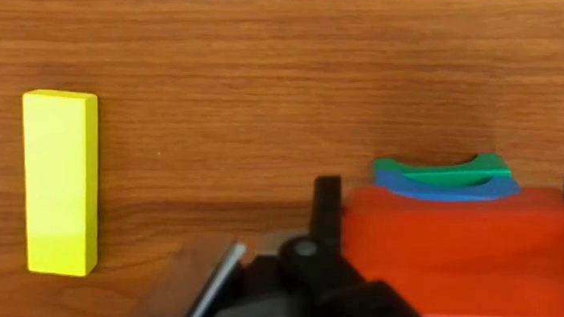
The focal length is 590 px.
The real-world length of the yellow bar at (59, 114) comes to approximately 9.2 cm.
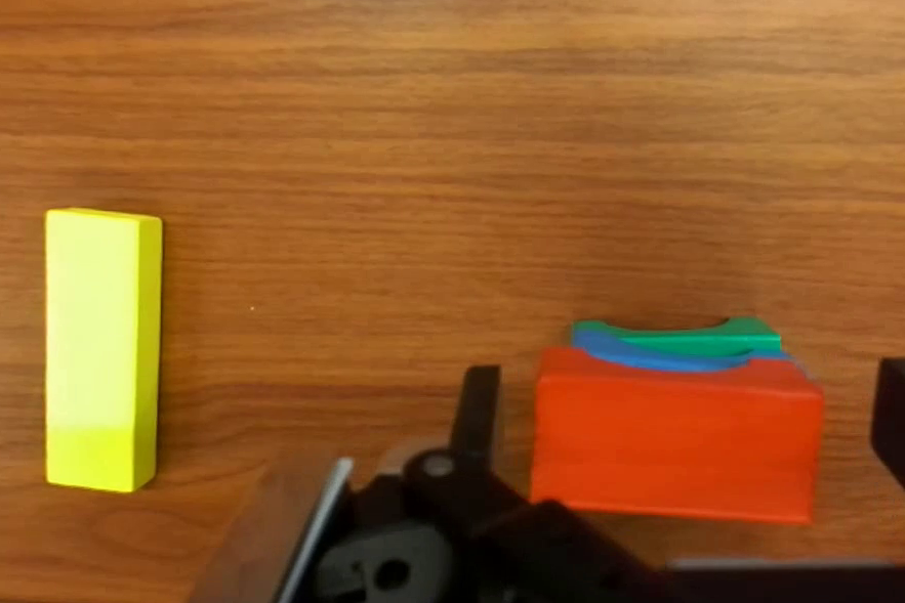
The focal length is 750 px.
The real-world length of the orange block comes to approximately 6.5 cm.
